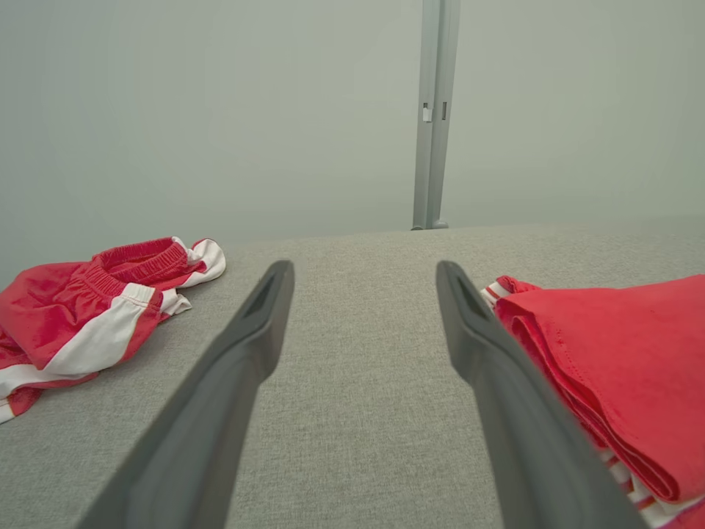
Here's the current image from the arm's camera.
**Question:** Can you tell if the spot at x=654, y=40 is closer to the camera than the spot at x=67, y=479? Yes or no?
**Answer:** no

**Question:** Is the spot at x=123, y=316 nearer to the point the photo was taken from than the spot at x=307, y=126? Yes or no?
**Answer:** yes

**Question:** Kindly provide the distance between the spot at x=123, y=316 and the spot at x=654, y=40. Measure in cm.
**Answer:** 100.6 centimetres

**Question:** Looking at this photo, is the spot at x=92, y=216 farther from the camera than the spot at x=78, y=496? Yes or no?
**Answer:** yes

**Question:** how far away is the spot at x=340, y=378 from the camera in this shot
Measure in cm.
**Answer:** 27.0 centimetres

